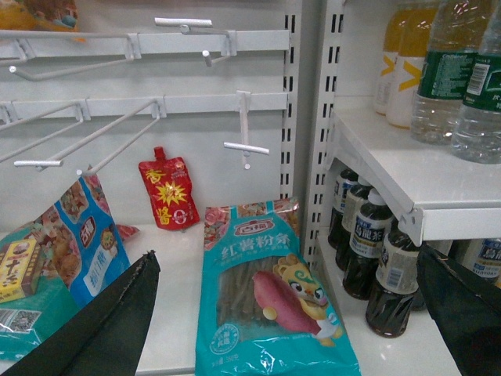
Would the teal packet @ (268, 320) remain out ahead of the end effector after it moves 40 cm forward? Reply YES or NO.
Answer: NO.
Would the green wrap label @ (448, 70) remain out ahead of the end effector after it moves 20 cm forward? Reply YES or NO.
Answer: YES.
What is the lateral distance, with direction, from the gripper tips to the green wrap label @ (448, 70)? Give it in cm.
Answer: Right 22.3 cm.
